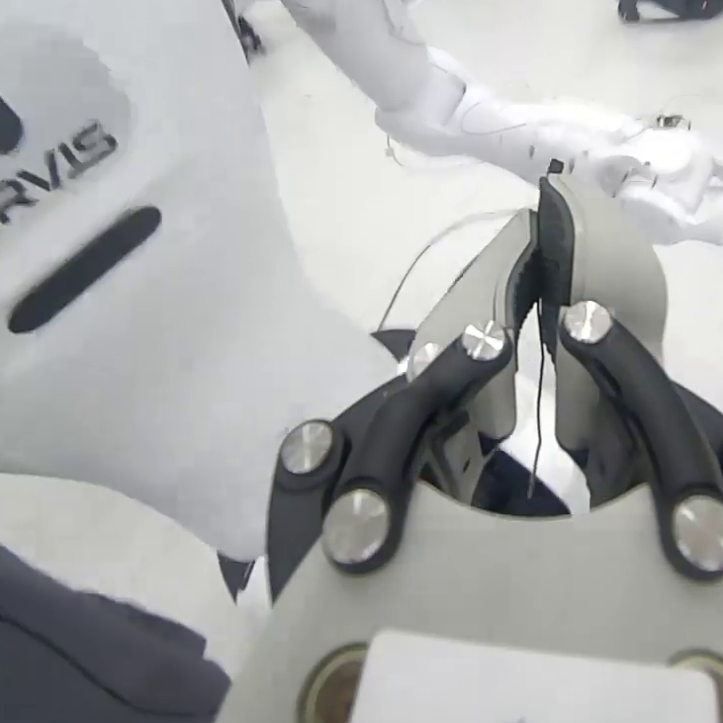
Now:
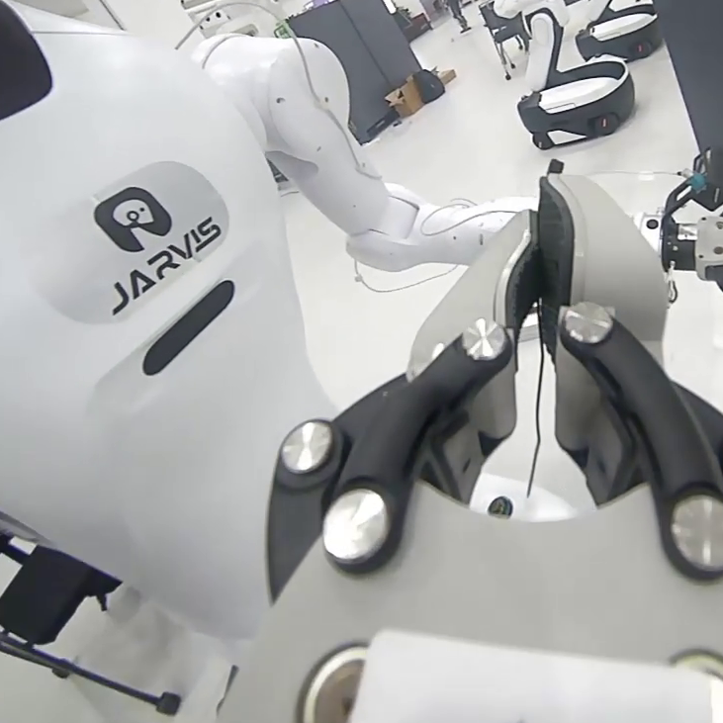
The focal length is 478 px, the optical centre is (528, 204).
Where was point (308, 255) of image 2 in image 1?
[359, 91]
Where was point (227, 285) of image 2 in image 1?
[148, 213]
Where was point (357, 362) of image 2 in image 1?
[389, 212]
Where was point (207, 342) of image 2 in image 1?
[116, 288]
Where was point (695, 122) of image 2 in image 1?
out of view
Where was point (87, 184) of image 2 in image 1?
out of view
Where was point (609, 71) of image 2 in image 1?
out of view
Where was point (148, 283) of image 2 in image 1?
out of view
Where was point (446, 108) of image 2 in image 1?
out of view
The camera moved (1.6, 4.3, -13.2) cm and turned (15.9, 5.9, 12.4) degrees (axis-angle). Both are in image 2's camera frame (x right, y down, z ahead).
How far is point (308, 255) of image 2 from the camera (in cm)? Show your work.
Same point in image 1: (359, 91)
Lens distortion: too large to triangulate
Depth by eye ≈ 299.2 cm
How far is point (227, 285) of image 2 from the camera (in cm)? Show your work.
Same point in image 1: (148, 213)
Lens distortion: too large to triangulate
Depth by eye ≈ 30.5 cm
